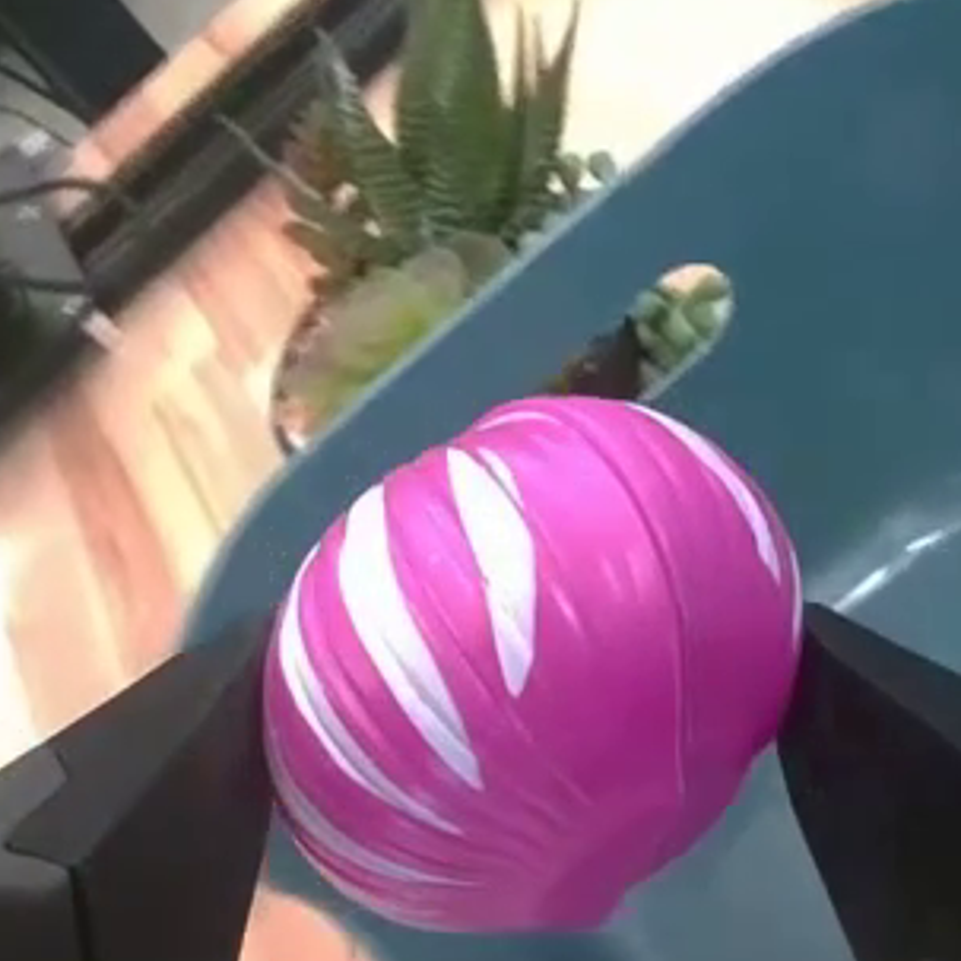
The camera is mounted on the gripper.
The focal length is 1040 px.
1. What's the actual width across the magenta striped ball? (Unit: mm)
51 mm
